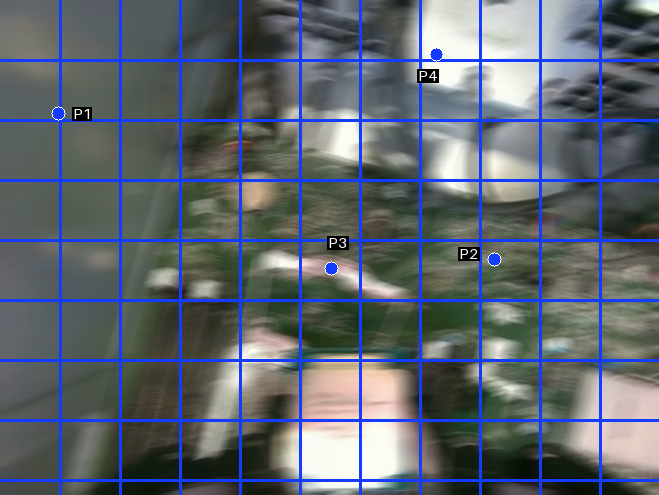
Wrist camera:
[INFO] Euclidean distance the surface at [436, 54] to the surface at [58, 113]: 12.0 cm
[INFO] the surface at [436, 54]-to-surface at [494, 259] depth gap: 7.9 cm
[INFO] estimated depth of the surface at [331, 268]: 21.4 cm
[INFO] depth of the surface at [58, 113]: 12.1 cm
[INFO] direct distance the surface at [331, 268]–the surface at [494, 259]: 8.6 cm
